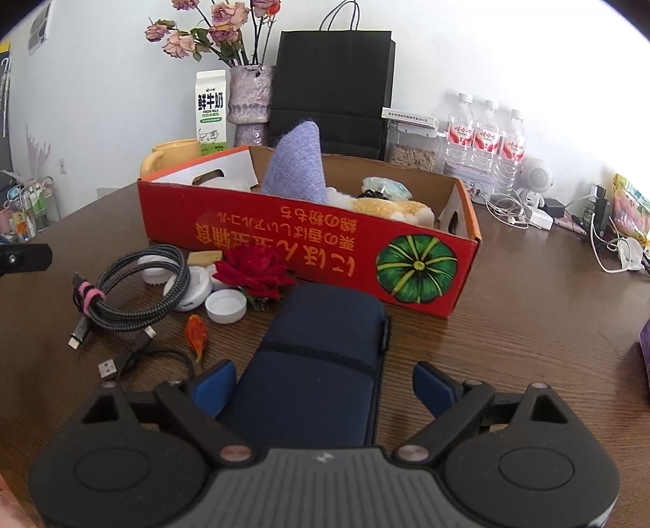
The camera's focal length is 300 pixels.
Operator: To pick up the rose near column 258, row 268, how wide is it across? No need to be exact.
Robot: 5 centimeters
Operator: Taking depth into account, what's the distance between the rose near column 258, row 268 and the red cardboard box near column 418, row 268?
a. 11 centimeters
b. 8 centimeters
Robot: a
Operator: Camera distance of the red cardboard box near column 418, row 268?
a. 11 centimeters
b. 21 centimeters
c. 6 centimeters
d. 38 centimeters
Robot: b
